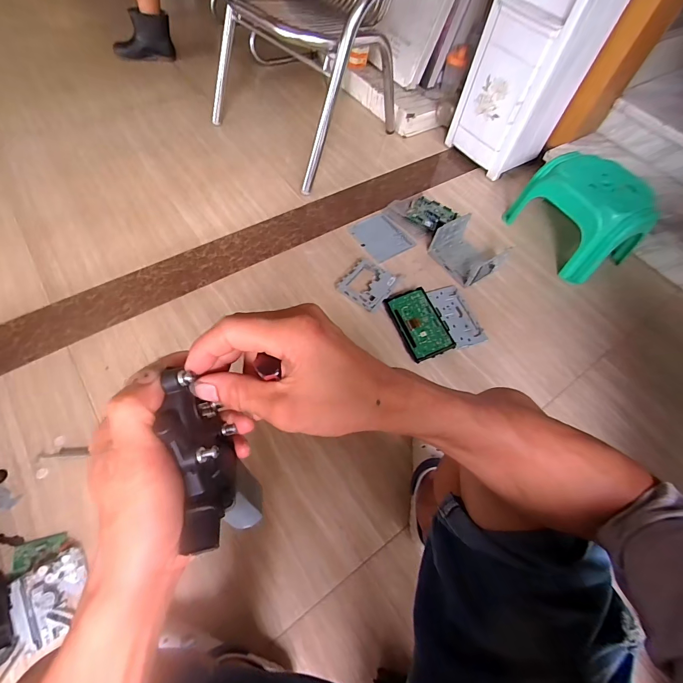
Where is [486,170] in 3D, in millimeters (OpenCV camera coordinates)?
(498, -589, 1238)

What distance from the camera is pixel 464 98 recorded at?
119.5 cm

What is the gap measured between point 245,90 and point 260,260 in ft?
3.18

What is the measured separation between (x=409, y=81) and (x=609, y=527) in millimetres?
1539

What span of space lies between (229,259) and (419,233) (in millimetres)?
591

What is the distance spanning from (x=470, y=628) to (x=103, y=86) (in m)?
1.97

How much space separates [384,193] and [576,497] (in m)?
1.12

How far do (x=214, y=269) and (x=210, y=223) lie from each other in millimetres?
161

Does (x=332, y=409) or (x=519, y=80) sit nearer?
(x=332, y=409)

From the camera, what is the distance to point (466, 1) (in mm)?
1173

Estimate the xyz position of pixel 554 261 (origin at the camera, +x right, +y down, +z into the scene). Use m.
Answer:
(0.638, -0.238, 1.075)

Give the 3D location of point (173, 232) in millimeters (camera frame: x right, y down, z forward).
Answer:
(-502, -325, 1076)

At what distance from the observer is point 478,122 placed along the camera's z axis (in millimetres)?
1182

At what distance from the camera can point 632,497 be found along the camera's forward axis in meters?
0.27

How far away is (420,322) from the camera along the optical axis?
0.96 metres

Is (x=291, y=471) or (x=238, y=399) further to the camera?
(x=291, y=471)

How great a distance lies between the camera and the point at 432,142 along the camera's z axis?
134.7 cm

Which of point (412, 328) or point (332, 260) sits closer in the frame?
point (412, 328)

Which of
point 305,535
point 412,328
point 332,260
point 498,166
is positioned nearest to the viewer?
point 305,535

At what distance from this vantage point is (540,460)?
10.57 inches

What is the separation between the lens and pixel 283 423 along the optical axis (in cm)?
21.5

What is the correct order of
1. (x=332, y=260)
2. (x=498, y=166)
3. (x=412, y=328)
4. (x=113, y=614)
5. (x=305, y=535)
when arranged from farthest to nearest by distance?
(x=498, y=166), (x=332, y=260), (x=412, y=328), (x=305, y=535), (x=113, y=614)

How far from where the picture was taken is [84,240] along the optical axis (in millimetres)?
1040
